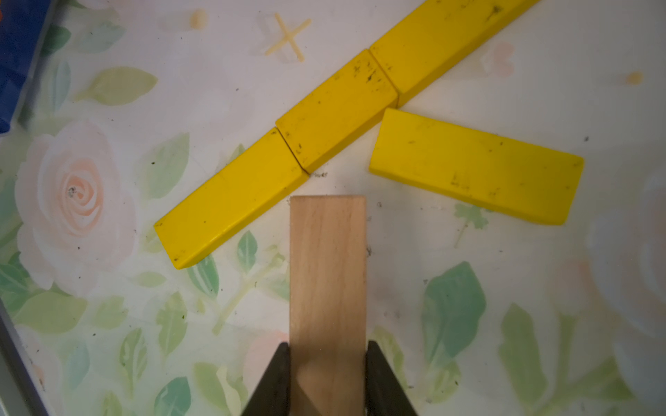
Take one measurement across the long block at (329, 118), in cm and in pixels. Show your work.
Real size ≈ 6.0 cm
Opposite edges: (291, 149), (385, 74)
Size in pixels = √((385 - 291)² + (149 - 74)²) = 120 px
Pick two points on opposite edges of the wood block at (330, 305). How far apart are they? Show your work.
Real size ≈ 2.8 cm
Opposite edges: (290, 305), (365, 306)
Size in pixels = √((365 - 290)² + (306 - 305)²) = 75 px
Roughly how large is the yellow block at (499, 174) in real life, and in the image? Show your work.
Real size ≈ 9.3 cm
Opposite edges: (376, 143), (575, 193)
Size in pixels = √((575 - 376)² + (193 - 143)²) = 205 px
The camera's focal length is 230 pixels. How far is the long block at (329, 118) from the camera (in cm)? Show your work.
Distance = focal length × real size / size in pixels = 230 × 6.0 / 120 = 11.5 cm
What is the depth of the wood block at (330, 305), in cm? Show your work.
Distance = focal length × real size / size in pixels = 230 × 2.8 / 75 = 8.6 cm
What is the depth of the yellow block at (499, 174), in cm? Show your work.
Distance = focal length × real size / size in pixels = 230 × 9.3 / 205 = 10.4 cm
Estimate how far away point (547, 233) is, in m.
0.118
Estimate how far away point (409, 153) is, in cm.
11.6
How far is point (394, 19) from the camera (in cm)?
12.9
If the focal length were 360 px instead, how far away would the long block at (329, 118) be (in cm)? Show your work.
Distance = focal length × real size / size in pixels = 360 × 6.0 / 120 = 18.0 cm
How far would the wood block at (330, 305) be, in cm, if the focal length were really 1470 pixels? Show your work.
Distance = focal length × real size / size in pixels = 1470 × 2.8 / 75 = 54.9 cm
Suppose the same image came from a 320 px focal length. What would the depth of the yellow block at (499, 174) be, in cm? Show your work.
Distance = focal length × real size / size in pixels = 320 × 9.3 / 205 = 14.5 cm
